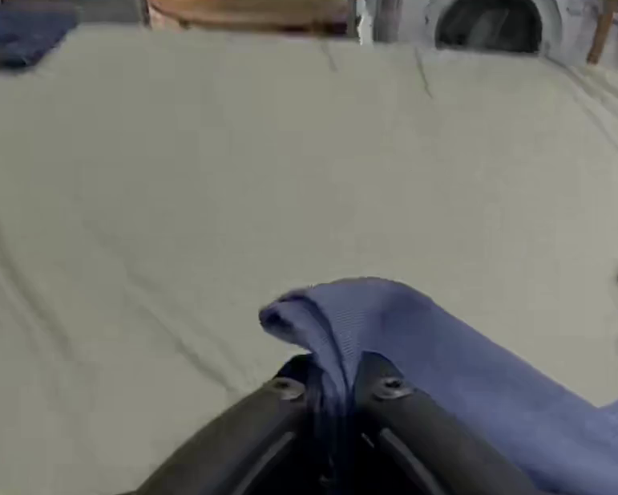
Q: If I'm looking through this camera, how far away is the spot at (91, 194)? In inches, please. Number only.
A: 17.9
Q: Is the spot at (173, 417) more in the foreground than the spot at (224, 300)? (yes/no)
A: Yes
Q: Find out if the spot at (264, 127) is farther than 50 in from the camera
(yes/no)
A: No
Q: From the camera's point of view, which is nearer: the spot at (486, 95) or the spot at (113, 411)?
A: spot at (113, 411)
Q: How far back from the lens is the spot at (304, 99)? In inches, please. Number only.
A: 25.1
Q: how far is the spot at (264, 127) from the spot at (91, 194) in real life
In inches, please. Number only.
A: 9.3
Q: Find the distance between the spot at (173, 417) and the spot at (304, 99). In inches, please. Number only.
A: 19.0
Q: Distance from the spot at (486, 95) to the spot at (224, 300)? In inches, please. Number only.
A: 21.8
